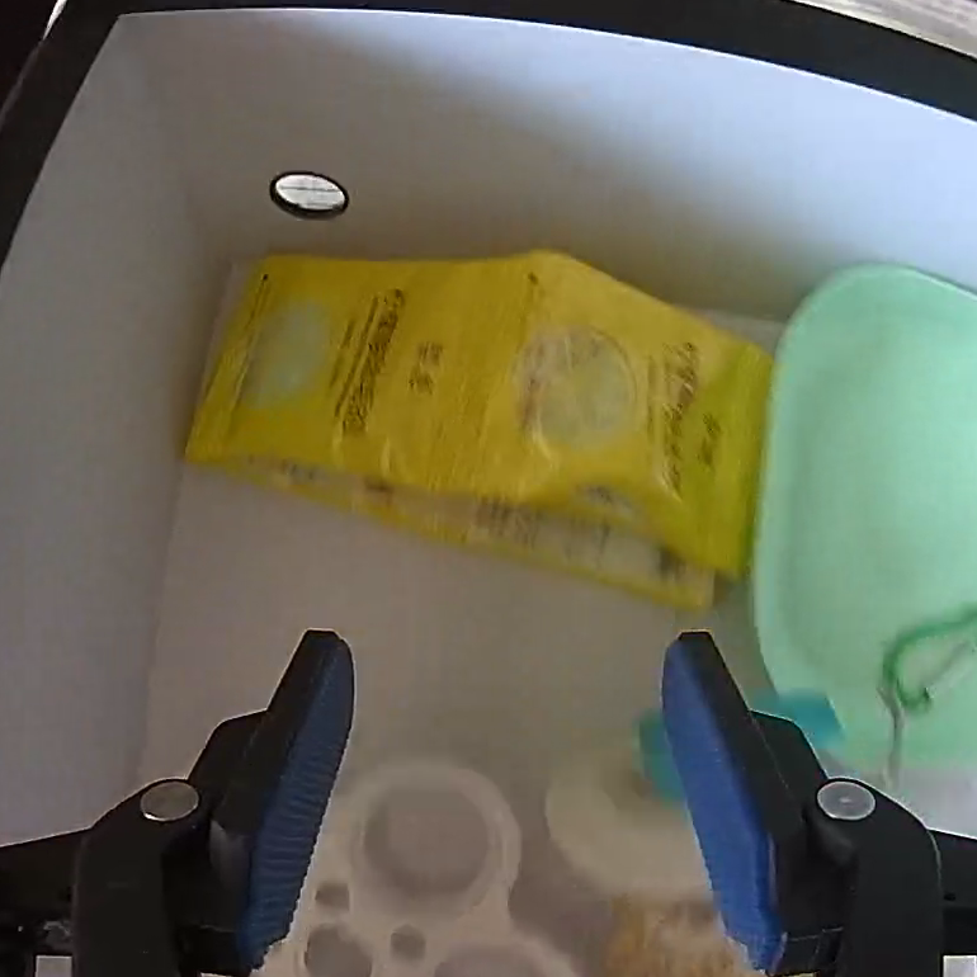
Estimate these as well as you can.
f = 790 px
Measured from the camera's view, what's the offset of the mint green plate at (943, 522) from the yellow packet at (486, 407) in left/right, up/down and forward/back? A rough figure will do. -> 6 inches right, 1 inch down and 1 inch forward
Would the yellow packet be too wide for fingers opened to 6.3 inches? -> Nope
If the camera stays put, does the green carabiner need to go right or left to end up horizontally centred? -> Left
In this photo, would you say the green carabiner is down or up from the yellow packet? -> Down
